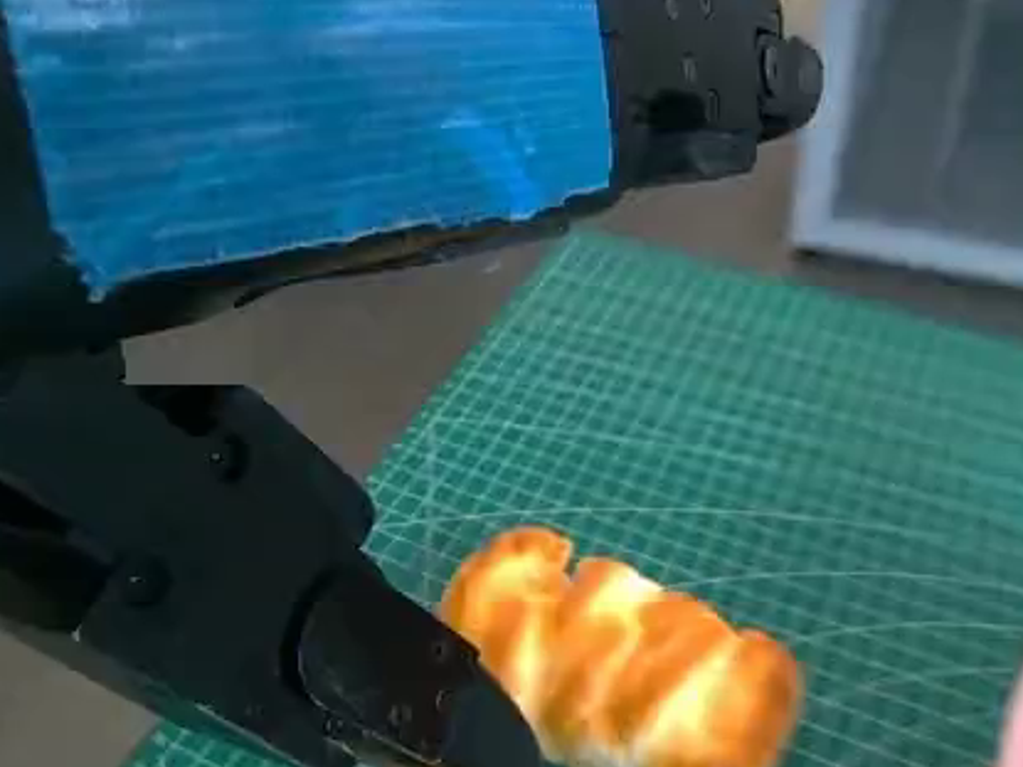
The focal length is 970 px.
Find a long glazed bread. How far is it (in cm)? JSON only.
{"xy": [624, 672], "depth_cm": 27.3}
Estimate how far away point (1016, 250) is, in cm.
44.6
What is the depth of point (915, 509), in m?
0.360
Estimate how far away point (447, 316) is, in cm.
44.8
